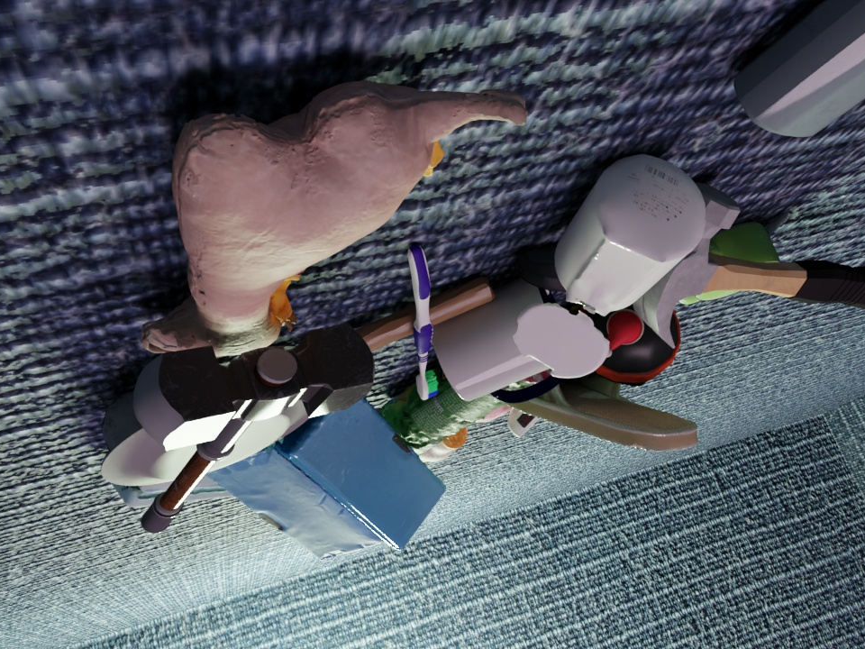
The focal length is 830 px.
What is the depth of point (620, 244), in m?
0.543
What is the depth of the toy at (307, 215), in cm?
45.4
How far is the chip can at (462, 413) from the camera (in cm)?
84.3
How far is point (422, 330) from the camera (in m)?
0.627
